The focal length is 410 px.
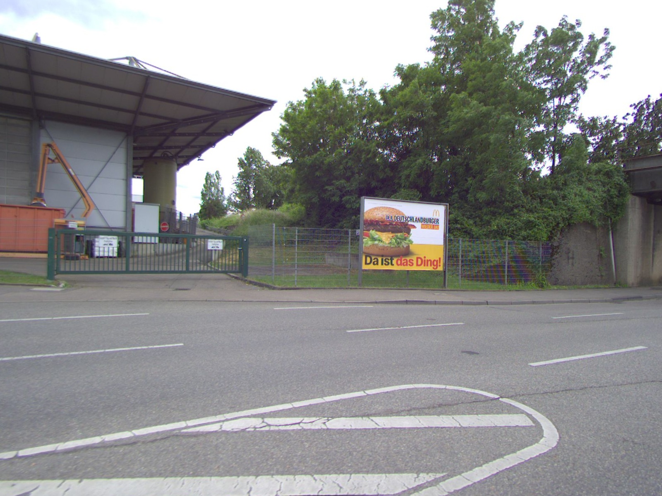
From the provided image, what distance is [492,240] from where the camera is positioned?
19693 millimetres

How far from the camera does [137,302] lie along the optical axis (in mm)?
10412

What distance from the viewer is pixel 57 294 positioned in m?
11.1

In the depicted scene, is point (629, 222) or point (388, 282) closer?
point (388, 282)

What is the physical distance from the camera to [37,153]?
24.5 m

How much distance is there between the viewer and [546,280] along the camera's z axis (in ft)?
61.6

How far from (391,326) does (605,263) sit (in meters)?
17.6

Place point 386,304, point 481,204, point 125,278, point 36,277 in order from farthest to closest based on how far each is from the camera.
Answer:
1. point 481,204
2. point 125,278
3. point 36,277
4. point 386,304

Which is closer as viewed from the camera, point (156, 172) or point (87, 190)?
point (87, 190)

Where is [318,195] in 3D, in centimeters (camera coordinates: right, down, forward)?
(-90, -372, 3001)

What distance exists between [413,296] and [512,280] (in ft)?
26.0

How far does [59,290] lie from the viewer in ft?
38.9

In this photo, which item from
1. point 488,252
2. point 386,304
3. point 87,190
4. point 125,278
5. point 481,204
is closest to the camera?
point 386,304

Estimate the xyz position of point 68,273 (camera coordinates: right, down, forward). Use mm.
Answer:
(-9886, 913, 15398)

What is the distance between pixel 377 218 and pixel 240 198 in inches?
2170

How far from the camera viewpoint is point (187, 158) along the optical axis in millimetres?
40368

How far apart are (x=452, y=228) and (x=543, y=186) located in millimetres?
4959

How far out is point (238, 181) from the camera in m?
69.2

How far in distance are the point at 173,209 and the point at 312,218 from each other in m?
11.2

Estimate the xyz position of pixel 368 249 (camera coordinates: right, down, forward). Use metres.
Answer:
(1.40, 0.08, 15.33)

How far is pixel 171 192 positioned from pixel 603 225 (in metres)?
29.4

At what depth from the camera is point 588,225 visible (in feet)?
65.7

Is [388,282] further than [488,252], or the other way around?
[488,252]
